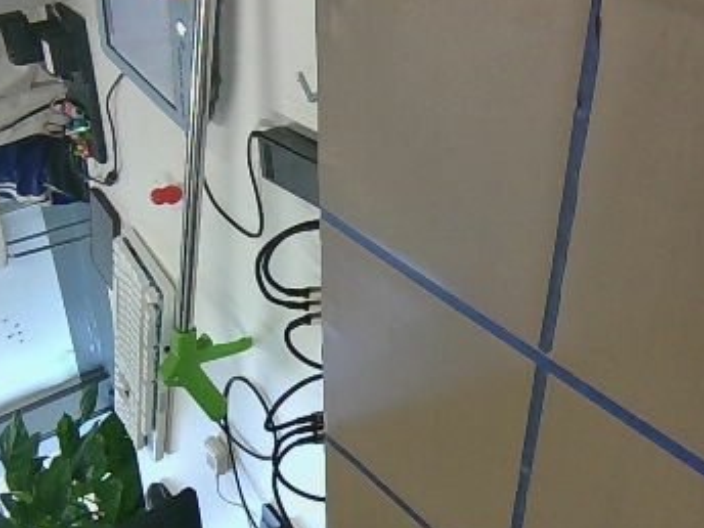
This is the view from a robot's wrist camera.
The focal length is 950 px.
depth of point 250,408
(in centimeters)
118.5 cm
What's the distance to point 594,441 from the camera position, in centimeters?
58.6 cm
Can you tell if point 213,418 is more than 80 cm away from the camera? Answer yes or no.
Yes
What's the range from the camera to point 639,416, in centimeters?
54.7 cm
